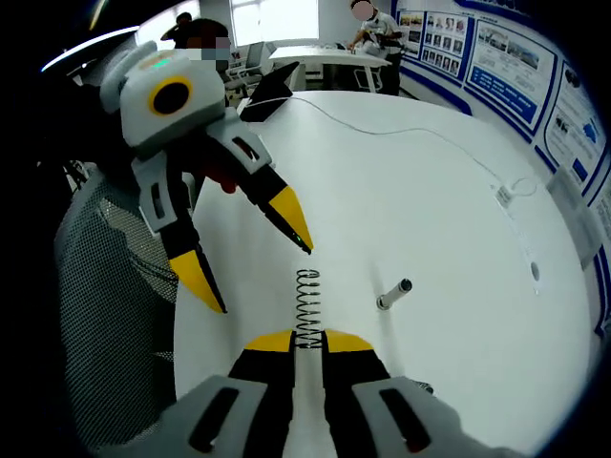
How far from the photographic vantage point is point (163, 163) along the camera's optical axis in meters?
0.104

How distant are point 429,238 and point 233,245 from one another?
253mm

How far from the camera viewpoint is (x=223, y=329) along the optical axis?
18.0 cm

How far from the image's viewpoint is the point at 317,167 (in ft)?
1.013

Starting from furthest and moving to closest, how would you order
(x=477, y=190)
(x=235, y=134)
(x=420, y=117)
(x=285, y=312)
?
(x=420, y=117) > (x=477, y=190) > (x=285, y=312) > (x=235, y=134)

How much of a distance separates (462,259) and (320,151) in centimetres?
28.8

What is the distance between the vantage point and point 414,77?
89.29 inches

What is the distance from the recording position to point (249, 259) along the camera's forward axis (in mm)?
224

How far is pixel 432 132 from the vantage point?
405 millimetres

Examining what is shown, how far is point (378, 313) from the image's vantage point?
18.8 cm

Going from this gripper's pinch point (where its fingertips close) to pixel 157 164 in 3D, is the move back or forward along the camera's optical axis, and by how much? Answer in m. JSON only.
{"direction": "back", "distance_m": 0.024}

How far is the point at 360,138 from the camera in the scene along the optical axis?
1.181 feet

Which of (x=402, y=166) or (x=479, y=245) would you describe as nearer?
(x=479, y=245)

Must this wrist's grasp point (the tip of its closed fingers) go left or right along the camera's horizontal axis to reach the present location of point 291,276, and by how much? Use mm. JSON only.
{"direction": "left", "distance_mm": 23}

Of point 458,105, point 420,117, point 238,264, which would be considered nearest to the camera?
point 238,264

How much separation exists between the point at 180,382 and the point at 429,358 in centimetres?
27.0

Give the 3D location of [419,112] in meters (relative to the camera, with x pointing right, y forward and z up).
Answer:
(0.351, 0.481, 0.390)

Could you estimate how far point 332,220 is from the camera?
0.252 meters

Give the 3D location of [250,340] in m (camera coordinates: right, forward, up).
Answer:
(-0.058, 0.175, -0.106)

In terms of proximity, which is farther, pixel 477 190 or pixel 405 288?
pixel 477 190

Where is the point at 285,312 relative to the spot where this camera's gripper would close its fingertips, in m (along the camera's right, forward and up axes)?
(-0.027, 0.066, -0.017)

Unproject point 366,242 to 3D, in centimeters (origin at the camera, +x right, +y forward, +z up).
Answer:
(6.8, 23.4, -1.0)

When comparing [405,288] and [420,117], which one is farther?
[420,117]

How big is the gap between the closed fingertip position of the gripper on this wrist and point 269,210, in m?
0.086

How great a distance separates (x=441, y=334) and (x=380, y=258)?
4.69 inches

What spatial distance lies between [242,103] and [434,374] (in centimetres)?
75.0

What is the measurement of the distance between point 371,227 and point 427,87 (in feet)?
11.230
